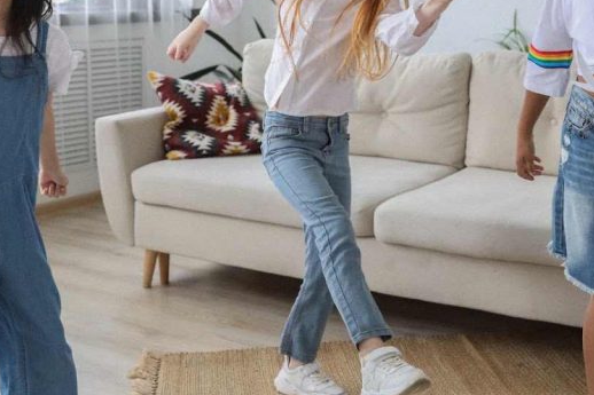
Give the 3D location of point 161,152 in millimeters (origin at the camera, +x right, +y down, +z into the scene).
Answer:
(-445, -148, 3410)

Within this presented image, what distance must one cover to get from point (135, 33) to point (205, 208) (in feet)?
5.90

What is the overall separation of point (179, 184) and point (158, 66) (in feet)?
5.82

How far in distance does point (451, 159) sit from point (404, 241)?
61 centimetres

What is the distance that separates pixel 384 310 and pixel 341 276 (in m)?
1.05

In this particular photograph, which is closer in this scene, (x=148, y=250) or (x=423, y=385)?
(x=423, y=385)

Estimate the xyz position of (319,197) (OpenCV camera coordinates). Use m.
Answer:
(0.05, 0.00, 2.19)

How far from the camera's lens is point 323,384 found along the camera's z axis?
245 cm

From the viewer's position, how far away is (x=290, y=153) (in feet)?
7.35

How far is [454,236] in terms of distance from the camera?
269 centimetres

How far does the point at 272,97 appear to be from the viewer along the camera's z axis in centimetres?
227

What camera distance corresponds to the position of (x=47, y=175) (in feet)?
6.57

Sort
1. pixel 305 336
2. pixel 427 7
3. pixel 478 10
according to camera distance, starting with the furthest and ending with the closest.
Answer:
pixel 478 10, pixel 305 336, pixel 427 7

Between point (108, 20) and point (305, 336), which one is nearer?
point (305, 336)

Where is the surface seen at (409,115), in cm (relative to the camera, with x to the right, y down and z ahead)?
(37, -27, 337)

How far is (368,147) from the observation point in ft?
11.4

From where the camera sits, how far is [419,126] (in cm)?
335

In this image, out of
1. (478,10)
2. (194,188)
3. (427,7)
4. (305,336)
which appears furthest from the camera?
(478,10)

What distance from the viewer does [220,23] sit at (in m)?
2.39

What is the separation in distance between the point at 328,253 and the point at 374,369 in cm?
26

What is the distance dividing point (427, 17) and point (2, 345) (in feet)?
3.27

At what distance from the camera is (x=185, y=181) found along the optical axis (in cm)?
317

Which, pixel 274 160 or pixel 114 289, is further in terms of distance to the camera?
pixel 114 289
